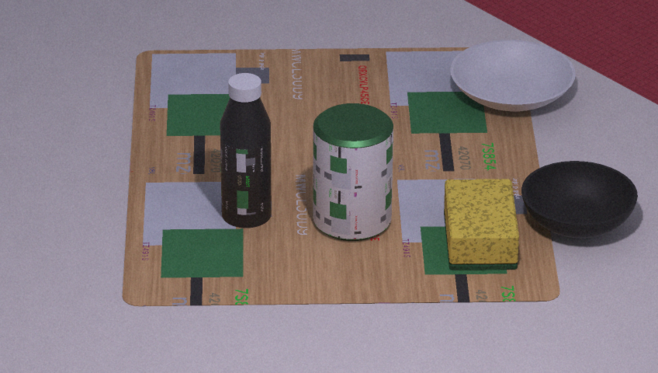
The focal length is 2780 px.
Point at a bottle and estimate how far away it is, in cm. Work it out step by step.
Position in the image: (245, 155)
Edge pixels: (220, 151), (270, 150)
Size in the image = sqrt((270 - 220)^2 + (151 - 150)^2) = 50 px
Physical size ≈ 4.6 cm
Distance from the camera = focal length * physical size / size in the image = 2780 * 4.6 / 50 = 255.8 cm
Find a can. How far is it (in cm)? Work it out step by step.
Position in the image: (352, 172)
Edge pixels: (353, 103), (353, 240)
Size in the image = 240 - 103 = 137 px
Physical size ≈ 12.7 cm
Distance from the camera = focal length * physical size / size in the image = 2780 * 12.7 / 137 = 257.7 cm
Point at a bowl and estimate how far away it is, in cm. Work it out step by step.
Position in the image: (579, 198)
Edge pixels: (523, 199), (636, 199)
Size in the image = 636 - 523 = 113 px
Physical size ≈ 10.6 cm
Distance from the camera = focal length * physical size / size in the image = 2780 * 10.6 / 113 = 260.8 cm
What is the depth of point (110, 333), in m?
2.473
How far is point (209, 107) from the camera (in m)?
2.790
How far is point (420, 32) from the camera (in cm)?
291.9
